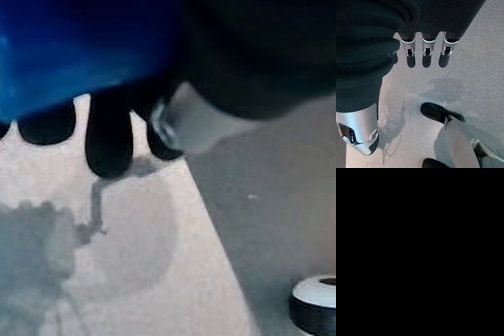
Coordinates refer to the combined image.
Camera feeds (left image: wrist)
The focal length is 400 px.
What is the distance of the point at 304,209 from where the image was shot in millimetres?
572

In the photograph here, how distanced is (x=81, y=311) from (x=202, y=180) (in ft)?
0.69

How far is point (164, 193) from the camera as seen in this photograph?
471 millimetres

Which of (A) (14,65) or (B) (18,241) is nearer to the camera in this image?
(A) (14,65)

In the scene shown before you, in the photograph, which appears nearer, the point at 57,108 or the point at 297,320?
the point at 57,108

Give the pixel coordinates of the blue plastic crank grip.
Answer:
[62, 31]

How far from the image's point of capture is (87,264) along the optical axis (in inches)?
16.14

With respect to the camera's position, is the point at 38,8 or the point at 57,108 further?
the point at 57,108

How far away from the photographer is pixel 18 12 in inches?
3.61

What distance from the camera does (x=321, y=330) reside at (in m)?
0.46

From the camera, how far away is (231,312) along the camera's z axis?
0.49m

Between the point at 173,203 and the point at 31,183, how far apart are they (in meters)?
0.17

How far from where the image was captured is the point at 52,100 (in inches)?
4.15

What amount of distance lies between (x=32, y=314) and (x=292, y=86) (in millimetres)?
356

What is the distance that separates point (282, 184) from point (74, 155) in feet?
0.94

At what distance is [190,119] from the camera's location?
13.0cm

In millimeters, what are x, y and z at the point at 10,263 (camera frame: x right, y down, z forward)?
(-155, 94, 367)

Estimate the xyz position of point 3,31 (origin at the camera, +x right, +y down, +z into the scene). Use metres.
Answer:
(-0.039, -0.033, 0.089)
